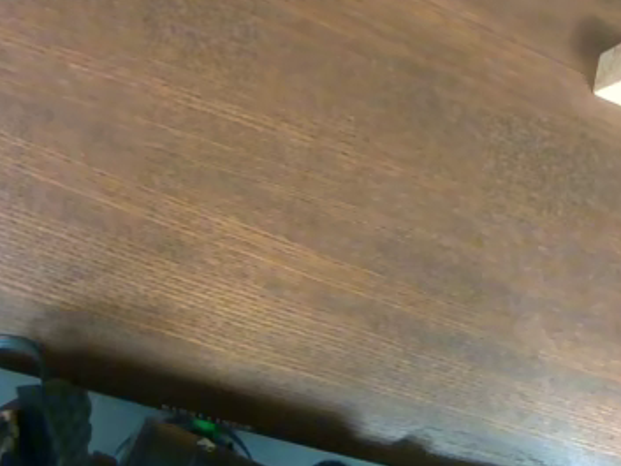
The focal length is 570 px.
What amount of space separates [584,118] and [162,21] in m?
0.259

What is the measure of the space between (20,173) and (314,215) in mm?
145

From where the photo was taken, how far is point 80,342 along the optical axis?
11.45 inches

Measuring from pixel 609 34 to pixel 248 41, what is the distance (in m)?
0.237

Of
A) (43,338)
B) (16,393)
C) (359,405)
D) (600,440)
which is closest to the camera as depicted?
(16,393)

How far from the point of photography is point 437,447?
0.319 metres

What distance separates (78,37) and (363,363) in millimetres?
225

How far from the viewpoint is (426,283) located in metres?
0.323

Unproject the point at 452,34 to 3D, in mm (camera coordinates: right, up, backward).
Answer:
(87, 120, -334)

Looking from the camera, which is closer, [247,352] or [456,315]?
[247,352]

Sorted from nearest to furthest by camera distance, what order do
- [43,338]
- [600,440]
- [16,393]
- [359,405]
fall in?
[16,393] → [43,338] → [359,405] → [600,440]

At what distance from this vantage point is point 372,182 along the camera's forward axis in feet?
1.052

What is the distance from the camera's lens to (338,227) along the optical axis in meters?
0.316

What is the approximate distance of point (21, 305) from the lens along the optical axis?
28.8 cm

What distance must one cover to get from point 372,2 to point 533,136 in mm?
128

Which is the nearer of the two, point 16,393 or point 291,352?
point 16,393

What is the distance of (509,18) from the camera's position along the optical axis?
34.1cm

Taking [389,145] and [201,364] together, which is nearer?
[201,364]

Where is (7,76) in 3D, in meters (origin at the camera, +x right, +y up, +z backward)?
(-0.147, 0.077, -0.291)

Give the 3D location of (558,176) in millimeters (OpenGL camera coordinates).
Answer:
(155, 35, -341)

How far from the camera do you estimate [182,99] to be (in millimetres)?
305

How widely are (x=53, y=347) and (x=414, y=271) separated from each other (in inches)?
7.27

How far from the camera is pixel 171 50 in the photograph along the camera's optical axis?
1.001ft
